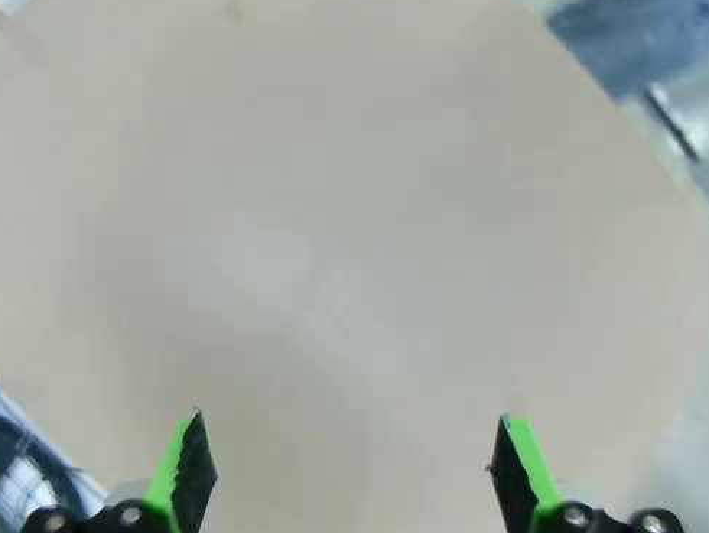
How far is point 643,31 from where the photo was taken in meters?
0.756

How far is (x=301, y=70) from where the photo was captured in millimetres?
413

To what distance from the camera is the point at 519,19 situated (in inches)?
18.83

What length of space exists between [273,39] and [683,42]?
0.732m

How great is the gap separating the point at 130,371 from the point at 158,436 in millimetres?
53

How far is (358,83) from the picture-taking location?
0.426 meters

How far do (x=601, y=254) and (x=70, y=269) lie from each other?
47.3 cm

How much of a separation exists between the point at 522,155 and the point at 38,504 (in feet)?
2.003

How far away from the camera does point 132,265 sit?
14.49 inches

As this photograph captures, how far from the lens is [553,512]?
9.2cm

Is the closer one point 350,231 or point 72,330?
point 72,330

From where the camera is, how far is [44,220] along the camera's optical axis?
1.153 ft

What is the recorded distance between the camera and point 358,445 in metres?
0.401

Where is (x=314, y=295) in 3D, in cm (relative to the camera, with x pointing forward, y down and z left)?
(40.2, 2.2, 3.1)

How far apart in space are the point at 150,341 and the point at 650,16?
896 millimetres

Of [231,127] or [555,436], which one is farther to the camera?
[555,436]

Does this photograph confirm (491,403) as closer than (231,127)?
No

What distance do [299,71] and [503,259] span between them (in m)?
0.237

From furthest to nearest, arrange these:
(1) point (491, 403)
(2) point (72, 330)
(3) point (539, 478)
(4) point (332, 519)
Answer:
1. (1) point (491, 403)
2. (4) point (332, 519)
3. (2) point (72, 330)
4. (3) point (539, 478)

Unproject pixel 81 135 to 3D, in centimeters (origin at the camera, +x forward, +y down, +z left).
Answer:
(36.3, -10.3, 21.2)

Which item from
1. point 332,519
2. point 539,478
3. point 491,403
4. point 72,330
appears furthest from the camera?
point 491,403

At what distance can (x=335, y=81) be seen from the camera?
42.1 cm

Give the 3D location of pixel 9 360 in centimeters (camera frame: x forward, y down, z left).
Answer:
(33.6, 7.0, 26.4)
